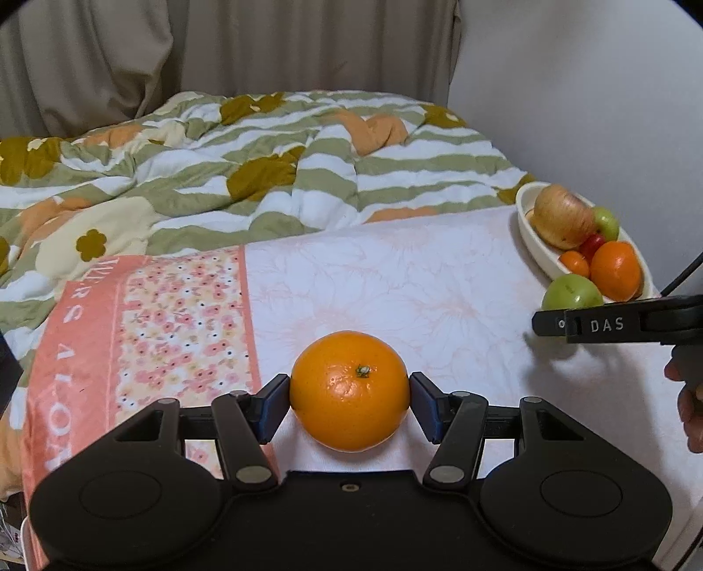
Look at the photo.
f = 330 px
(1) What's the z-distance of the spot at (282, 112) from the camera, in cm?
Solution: 87.2cm
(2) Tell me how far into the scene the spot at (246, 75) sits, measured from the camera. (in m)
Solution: 1.011m
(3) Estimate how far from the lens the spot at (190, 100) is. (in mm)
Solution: 863mm
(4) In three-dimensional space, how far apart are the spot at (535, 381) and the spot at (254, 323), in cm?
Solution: 21.6cm
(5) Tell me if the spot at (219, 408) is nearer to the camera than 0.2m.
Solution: yes
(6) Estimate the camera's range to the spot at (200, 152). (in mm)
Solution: 656mm
